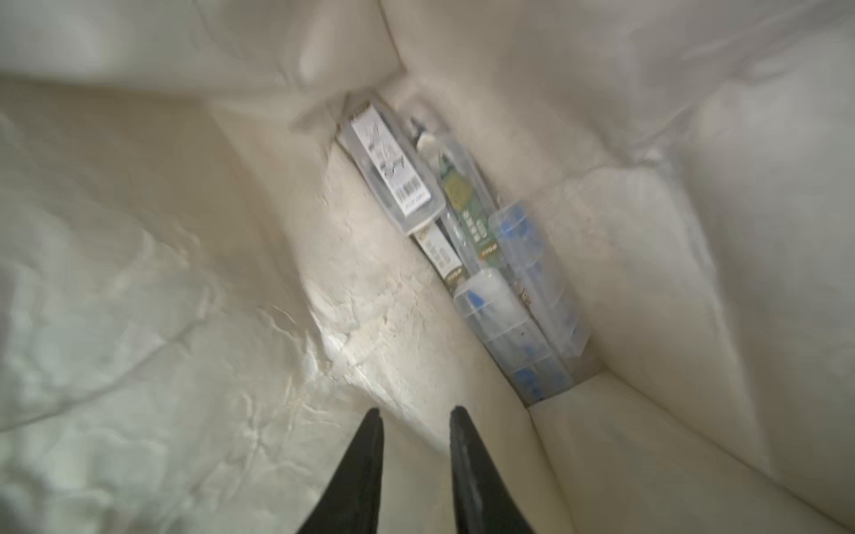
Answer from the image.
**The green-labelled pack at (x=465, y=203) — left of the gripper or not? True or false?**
False

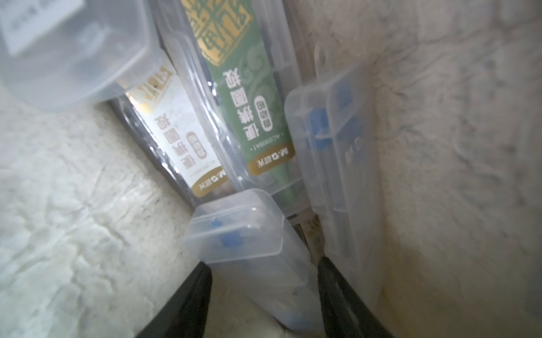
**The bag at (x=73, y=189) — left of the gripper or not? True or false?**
True

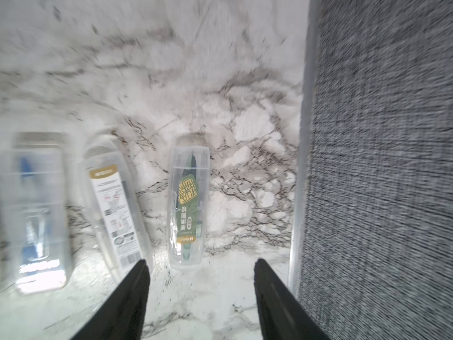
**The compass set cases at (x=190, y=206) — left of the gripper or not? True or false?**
True

